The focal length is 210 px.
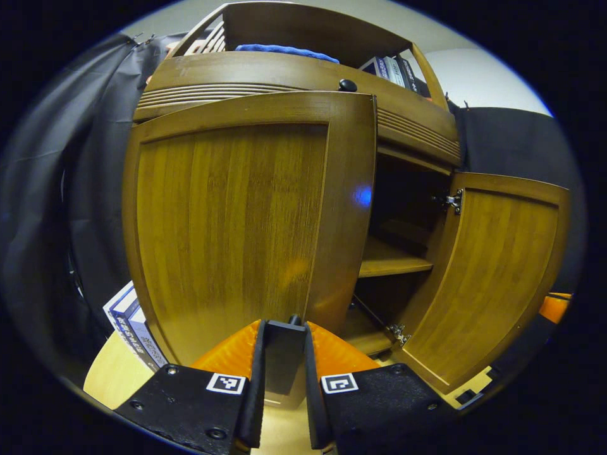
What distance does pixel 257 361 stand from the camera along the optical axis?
3.23 inches

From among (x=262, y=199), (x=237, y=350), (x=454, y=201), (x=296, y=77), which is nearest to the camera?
(x=237, y=350)

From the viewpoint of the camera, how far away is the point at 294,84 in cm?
19.2

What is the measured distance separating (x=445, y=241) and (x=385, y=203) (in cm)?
23.0

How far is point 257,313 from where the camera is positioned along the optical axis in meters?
0.17

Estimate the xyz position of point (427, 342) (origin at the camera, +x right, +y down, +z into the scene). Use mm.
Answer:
(283, 282, 314)

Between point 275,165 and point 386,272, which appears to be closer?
point 275,165

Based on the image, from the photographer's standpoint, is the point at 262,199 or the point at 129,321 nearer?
the point at 262,199

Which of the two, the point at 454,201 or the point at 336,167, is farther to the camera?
the point at 454,201

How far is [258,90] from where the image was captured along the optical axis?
7.24 inches

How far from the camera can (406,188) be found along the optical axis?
0.43m

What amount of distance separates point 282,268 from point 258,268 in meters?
0.02

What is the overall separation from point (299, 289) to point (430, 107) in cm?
39.5

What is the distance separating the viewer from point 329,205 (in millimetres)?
137

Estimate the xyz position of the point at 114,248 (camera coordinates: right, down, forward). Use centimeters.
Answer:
(-61.8, 7.5, 44.5)

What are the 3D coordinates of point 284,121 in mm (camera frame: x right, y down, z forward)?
(-12, -87, 126)

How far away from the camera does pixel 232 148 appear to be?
0.14 m

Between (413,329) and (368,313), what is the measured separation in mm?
199

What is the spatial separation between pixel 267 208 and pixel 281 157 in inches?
1.76

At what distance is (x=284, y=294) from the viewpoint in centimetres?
16.0

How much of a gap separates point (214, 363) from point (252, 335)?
39mm

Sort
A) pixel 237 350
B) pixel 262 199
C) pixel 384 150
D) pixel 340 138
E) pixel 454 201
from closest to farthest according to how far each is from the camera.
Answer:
pixel 237 350 → pixel 340 138 → pixel 262 199 → pixel 384 150 → pixel 454 201

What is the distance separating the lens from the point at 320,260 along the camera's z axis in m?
0.15
